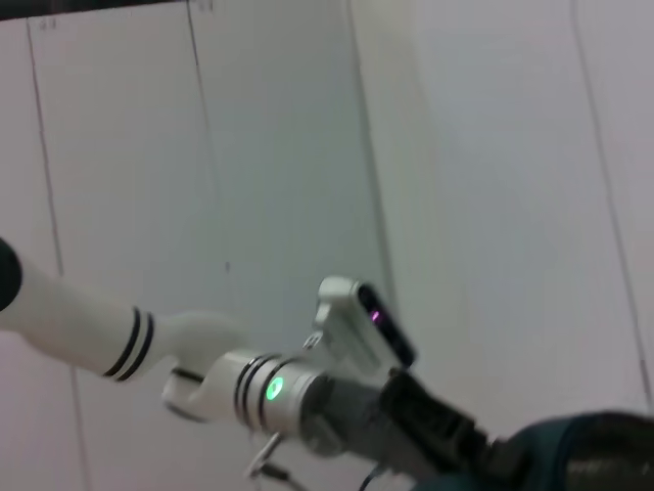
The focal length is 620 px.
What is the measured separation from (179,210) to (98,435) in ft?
1.73

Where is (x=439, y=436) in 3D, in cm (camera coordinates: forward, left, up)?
(31.8, -5.4, -9.6)

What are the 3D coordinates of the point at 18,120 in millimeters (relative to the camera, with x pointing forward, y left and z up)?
(1338, 674, 273)

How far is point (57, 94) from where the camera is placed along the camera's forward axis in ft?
4.40

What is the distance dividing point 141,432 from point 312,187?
2.141 feet

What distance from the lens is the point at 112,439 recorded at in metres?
1.36

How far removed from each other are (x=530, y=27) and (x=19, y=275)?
1.721ft

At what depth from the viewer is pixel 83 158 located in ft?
4.37

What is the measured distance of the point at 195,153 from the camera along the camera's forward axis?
4.328 ft

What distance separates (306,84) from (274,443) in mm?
1000

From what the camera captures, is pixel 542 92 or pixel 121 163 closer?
pixel 542 92

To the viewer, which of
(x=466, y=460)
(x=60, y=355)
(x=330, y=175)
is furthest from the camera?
(x=330, y=175)

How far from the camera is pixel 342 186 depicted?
128.6 centimetres

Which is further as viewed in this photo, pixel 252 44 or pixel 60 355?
pixel 252 44

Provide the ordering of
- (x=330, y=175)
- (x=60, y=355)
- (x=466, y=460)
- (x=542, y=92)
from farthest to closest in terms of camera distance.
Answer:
(x=330, y=175) → (x=542, y=92) → (x=60, y=355) → (x=466, y=460)

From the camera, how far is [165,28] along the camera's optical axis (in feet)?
4.35

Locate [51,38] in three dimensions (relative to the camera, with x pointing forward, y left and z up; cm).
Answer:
(134.5, 60.7, 45.1)

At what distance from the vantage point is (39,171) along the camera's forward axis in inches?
52.31

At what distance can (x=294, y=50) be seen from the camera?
1.29m

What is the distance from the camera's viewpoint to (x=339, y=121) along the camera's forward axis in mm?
1287

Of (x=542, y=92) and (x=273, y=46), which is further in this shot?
(x=273, y=46)

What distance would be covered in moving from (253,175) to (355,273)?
0.30m

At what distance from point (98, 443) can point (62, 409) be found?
0.11 metres
